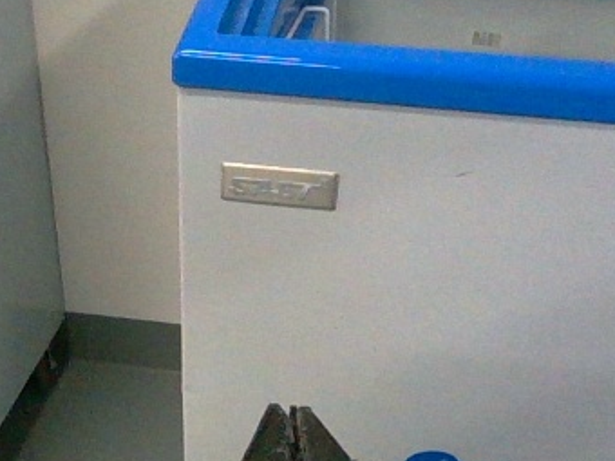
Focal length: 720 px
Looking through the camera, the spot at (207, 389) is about 52.1 centimetres away.
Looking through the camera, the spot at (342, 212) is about 44.5 centimetres away.
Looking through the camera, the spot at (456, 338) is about 47.7 centimetres away.
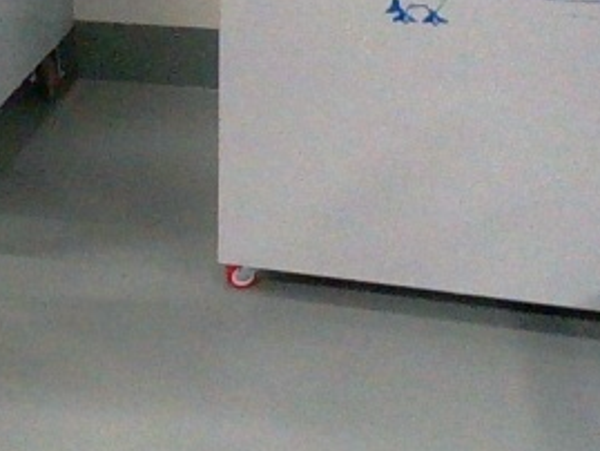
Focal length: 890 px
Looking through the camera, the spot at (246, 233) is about 96.1 centimetres away.
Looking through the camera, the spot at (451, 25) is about 81.6 centimetres away.
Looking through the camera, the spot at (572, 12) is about 79.3 centimetres away.
